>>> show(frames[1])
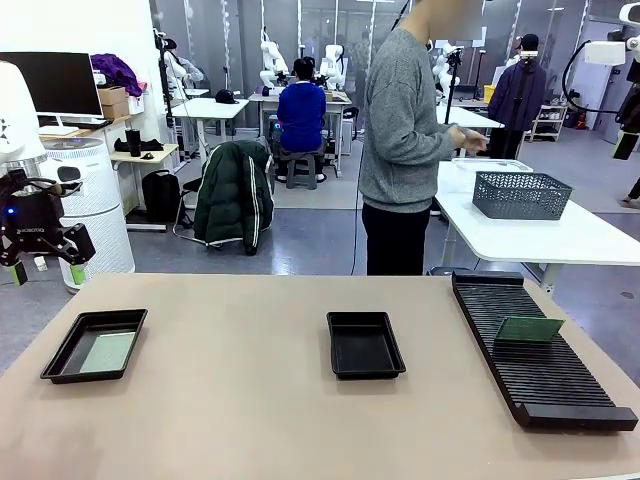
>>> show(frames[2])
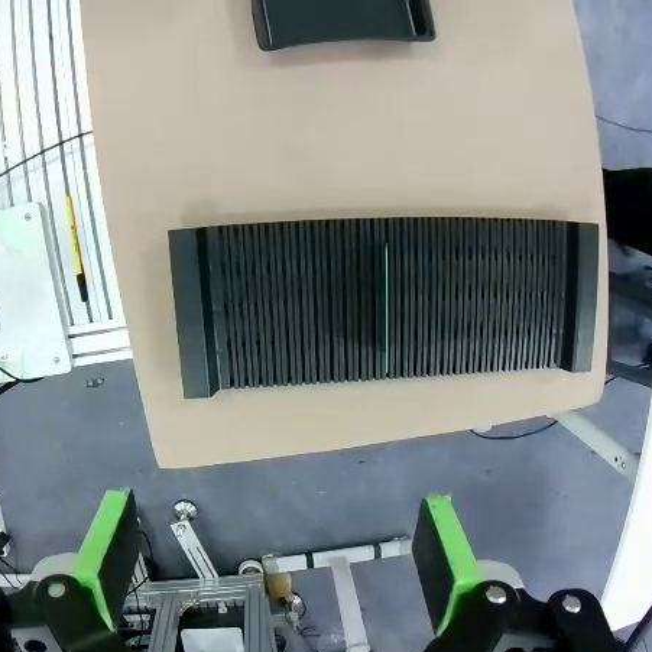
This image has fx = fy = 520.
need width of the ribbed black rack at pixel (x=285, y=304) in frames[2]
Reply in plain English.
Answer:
It's about 0.176 m across.
